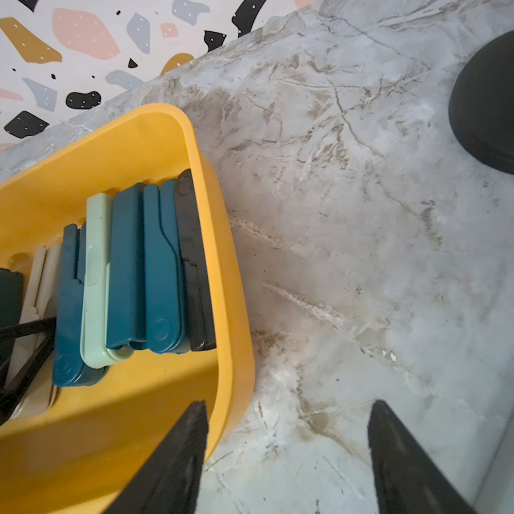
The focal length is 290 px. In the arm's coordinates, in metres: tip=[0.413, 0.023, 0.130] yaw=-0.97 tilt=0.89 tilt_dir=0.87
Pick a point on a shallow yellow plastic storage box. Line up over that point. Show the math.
Shallow yellow plastic storage box: pixel (58, 460)
Going straight down, the gripper lands at: (343, 398)
Error right in the image ≈ -0.239 m
Error up in the image ≈ -0.050 m
Image right, in the arm's axes = (cos(yaw), sin(yaw)) = (cos(-0.97), sin(-0.97)) = (0.565, -0.825)
Image up, in the arm's axes = (-sin(yaw), cos(yaw)) = (0.825, 0.565)
Move = error right × image right + error up × image up = -0.239 × (0.565, -0.825) + (-0.050) × (0.825, 0.565) = (-0.176, 0.169) m
New position = tip + move = (0.413, 0.023) + (-0.176, 0.169) = (0.237, 0.192) m
Length of the move = √((-0.176)² + 0.169²) = 0.244 m
Already lined up (within 0.02 m)? 0.244 ≥ 0.02, so no
